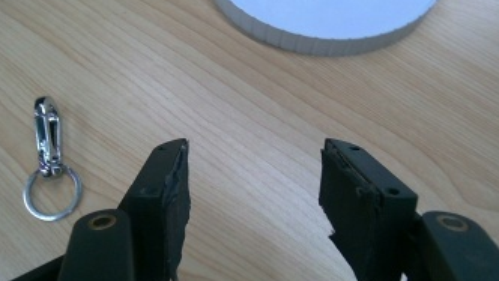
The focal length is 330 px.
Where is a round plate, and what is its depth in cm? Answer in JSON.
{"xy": [317, 9], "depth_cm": 20.7}
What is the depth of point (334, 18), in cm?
20.3
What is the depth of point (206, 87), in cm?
20.0
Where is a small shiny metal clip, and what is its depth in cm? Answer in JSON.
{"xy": [48, 125], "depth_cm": 17.0}
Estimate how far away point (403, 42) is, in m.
0.21
